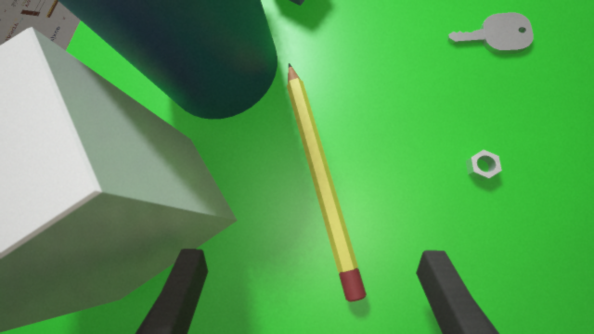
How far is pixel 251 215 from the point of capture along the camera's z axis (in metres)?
0.155

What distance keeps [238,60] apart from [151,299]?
0.440 feet

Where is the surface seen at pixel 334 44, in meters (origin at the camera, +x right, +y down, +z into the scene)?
(0.024, -0.078, 0.176)

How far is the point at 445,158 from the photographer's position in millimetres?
149

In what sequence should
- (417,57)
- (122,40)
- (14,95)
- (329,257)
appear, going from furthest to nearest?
(417,57) > (329,257) > (122,40) > (14,95)

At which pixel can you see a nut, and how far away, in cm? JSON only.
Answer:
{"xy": [488, 160], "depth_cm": 14.3}

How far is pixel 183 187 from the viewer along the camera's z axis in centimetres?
11.2

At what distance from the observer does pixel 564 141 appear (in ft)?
0.471

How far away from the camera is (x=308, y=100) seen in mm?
163

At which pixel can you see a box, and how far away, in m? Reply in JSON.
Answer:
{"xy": [88, 187], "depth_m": 0.065}

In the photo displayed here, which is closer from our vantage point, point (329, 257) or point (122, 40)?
point (122, 40)

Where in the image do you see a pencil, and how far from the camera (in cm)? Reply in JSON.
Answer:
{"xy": [325, 190], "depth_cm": 14.4}

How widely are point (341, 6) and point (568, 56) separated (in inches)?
5.23

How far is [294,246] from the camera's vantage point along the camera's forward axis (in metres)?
0.148

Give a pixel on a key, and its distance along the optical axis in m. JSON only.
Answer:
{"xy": [499, 33], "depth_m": 0.160}

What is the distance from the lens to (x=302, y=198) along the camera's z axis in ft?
0.505

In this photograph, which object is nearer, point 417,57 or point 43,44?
point 43,44

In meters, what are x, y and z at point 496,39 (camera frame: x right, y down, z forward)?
(0.114, -0.073, 0.159)

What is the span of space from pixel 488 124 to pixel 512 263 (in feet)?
0.233

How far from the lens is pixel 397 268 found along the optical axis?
0.139 m

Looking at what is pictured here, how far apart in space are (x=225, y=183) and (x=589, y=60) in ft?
0.701
